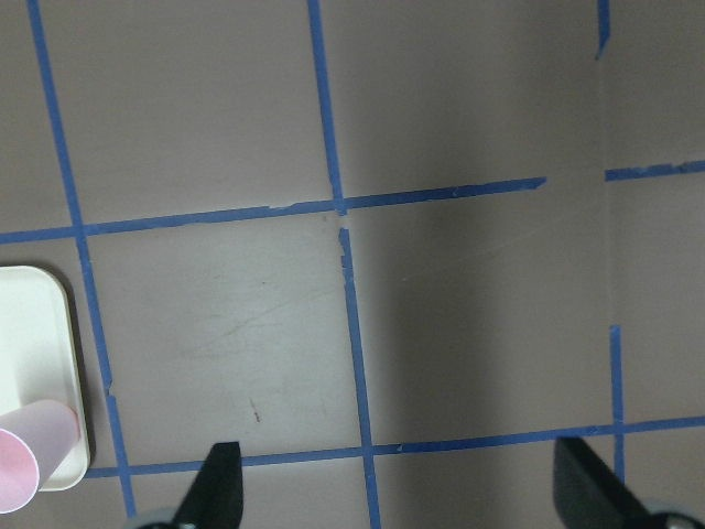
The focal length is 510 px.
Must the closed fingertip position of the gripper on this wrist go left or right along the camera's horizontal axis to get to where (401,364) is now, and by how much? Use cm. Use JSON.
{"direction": "right", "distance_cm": 3.3}

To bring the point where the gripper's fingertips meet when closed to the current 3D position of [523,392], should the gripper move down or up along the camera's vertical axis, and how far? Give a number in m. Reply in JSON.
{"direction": "down", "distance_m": 0.066}

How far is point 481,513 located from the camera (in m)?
0.517

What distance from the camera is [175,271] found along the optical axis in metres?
0.500

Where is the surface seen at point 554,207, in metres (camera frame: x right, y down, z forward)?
(0.186, -0.055, 0.476)

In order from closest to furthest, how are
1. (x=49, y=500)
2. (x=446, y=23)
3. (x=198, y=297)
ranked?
(x=446, y=23) < (x=198, y=297) < (x=49, y=500)

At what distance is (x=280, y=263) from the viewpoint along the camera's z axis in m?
0.494

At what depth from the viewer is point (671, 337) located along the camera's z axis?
48.7 centimetres

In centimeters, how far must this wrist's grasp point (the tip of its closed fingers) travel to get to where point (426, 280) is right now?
33.7

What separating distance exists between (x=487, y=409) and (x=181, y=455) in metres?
0.313

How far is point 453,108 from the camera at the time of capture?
469 millimetres

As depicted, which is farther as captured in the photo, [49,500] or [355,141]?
[49,500]

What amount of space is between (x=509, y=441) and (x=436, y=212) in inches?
9.38

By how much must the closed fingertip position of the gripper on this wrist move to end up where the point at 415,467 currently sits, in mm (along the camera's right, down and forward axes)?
(48, 145, 354)

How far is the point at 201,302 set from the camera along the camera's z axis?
50.2 centimetres

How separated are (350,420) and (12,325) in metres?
0.352

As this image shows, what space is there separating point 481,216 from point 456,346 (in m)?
0.128

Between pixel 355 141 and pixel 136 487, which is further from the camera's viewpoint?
pixel 136 487

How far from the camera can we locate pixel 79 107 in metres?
0.484

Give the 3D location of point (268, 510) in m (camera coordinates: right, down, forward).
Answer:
(-0.090, 0.252, 0.526)

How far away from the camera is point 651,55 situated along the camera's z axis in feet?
1.496

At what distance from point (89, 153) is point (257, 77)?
177 millimetres

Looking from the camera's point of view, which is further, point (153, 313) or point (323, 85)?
point (153, 313)

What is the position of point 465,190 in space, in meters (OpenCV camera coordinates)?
(0.103, -0.072, 0.478)

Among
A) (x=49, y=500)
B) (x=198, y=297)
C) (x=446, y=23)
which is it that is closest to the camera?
(x=446, y=23)

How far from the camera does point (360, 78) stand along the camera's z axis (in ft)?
1.541

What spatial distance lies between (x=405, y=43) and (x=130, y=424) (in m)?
0.459
